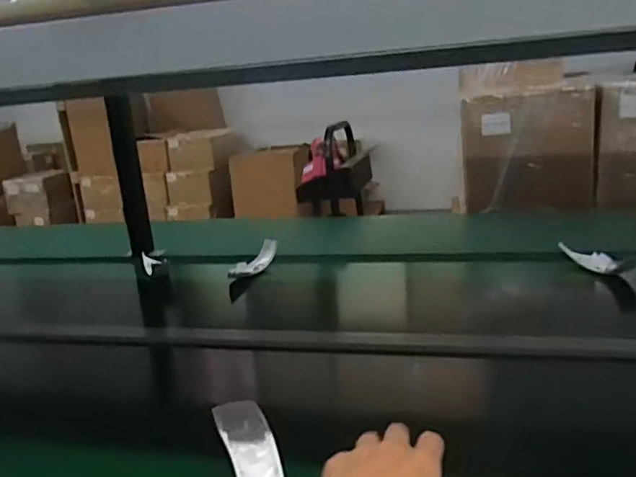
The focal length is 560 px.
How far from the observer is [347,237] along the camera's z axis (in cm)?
213.6

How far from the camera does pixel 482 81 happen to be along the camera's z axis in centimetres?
206.0

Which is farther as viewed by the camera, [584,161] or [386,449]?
[584,161]

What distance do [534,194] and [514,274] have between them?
263 mm

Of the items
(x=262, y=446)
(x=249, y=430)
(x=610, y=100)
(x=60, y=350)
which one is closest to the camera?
(x=262, y=446)

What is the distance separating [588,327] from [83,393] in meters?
1.60

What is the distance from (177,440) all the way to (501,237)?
116.0cm

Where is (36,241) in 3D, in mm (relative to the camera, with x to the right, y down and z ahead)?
(-911, 8, 1803)

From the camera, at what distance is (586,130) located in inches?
64.21

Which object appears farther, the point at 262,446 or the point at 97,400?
the point at 97,400

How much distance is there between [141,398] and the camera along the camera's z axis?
1.54 meters

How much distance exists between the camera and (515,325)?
6.185 ft

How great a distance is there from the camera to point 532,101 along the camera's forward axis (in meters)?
1.61

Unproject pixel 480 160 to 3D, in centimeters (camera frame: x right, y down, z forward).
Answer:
(50.0, -24.0, 171.3)

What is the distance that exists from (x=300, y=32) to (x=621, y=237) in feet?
3.71

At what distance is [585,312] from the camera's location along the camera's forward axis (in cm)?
187.3

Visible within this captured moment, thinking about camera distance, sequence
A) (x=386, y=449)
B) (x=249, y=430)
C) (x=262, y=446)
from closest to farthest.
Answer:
1. (x=386, y=449)
2. (x=262, y=446)
3. (x=249, y=430)

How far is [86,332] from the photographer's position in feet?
4.64

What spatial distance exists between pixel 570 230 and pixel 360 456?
154.1 cm

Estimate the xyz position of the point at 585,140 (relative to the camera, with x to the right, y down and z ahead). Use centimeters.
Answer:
(78.8, -28.7, 164.0)

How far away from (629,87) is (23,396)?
1860mm

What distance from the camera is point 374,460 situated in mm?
361
